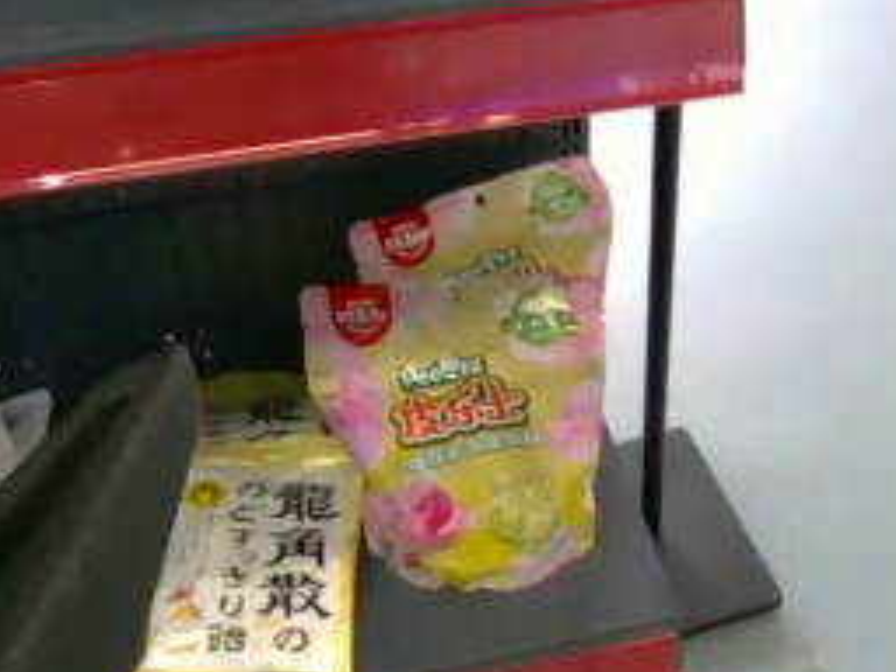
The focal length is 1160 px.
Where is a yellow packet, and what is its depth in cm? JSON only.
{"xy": [453, 362], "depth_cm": 66.1}
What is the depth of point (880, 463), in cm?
157.1
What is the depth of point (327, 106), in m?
0.40
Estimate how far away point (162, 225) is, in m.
0.78
